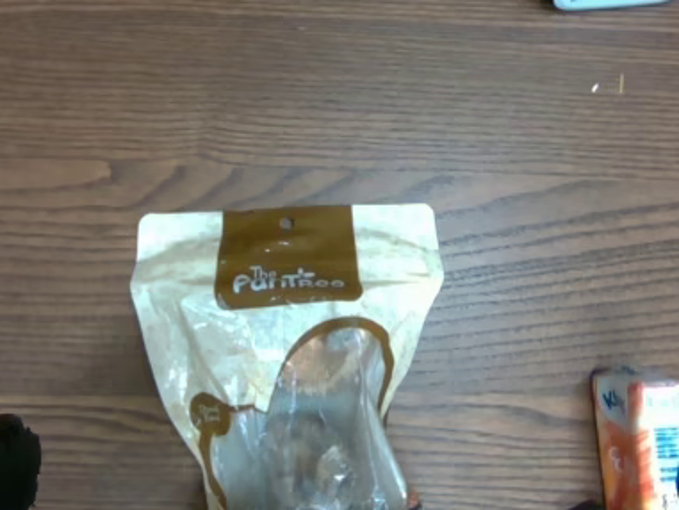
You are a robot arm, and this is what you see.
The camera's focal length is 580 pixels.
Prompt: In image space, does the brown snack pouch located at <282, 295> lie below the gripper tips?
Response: no

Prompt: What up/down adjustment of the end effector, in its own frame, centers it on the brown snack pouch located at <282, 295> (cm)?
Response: 7.0 centimeters down

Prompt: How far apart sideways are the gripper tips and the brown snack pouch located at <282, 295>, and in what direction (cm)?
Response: 2.8 centimeters left

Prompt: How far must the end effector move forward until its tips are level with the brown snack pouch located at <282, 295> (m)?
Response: 0.165 meters

